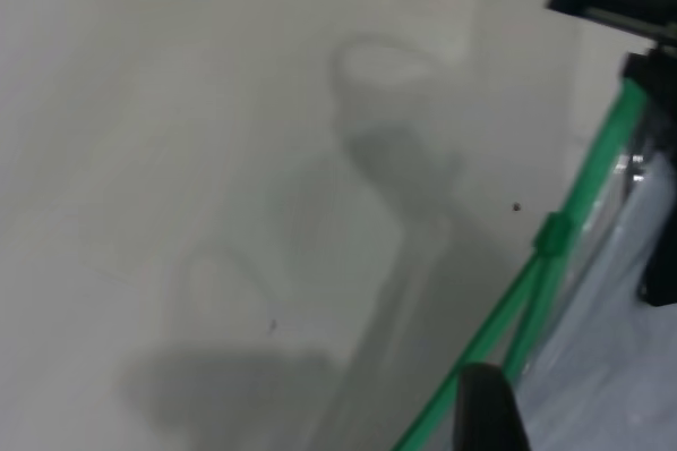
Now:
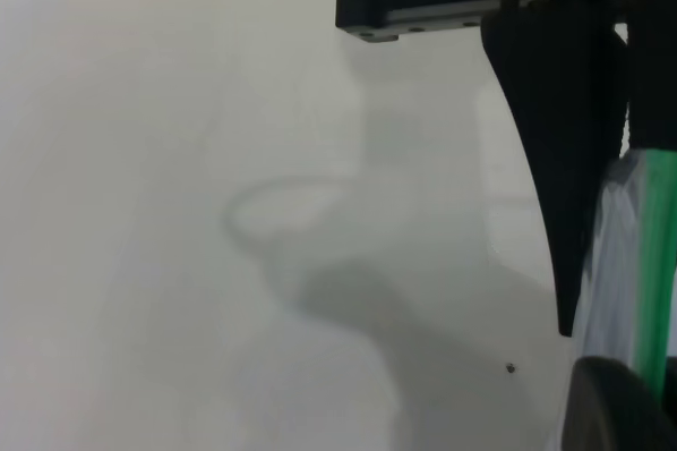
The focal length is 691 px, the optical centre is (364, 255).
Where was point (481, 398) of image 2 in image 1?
[473, 238]
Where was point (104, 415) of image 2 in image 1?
[165, 143]
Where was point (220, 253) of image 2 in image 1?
[296, 41]
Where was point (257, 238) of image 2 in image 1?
[332, 39]
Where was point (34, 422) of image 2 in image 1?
[106, 128]
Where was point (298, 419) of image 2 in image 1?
[320, 203]
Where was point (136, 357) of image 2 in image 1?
[202, 105]
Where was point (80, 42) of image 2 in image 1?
out of view
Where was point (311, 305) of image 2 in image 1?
[360, 114]
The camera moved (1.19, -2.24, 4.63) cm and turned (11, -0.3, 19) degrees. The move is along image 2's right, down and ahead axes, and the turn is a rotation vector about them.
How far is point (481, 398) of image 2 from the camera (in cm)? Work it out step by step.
Match in image 1: (473, 238)
Lens distortion: small
Without the rotation = (473, 238) rotated by (-11, 0.3, -19) degrees = (488, 333)
Disparity in y = 333 − 398 = -65 px
Pixels from centre = 333 − 255 = 78 px
Depth = (focal length × move down − pixels from centre × move ahead) / disparity = (691 × (-2.24) − 78 × 4.63) / (-65) = (-1547.84 − 361.14) / (-65) = -1908.98 / (-65) = 29.4 cm
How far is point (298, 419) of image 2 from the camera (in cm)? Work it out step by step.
Match in image 1: (320, 203)
Lens distortion: small
Without the rotation = (320, 203) rotated by (-11, 0.3, -19) degrees = (331, 350)
Disparity in y = 350 − 419 = -69 px
Pixels from centre = 350 − 255 = 95 px
Depth = (focal length × move down − pixels from centre × move ahead) / disparity = (691 × (-2.24) − 95 × 4.63) / (-69) = (-1547.84 − 439.85) / (-69) = -1987.69 / (-69) = 28.8 cm
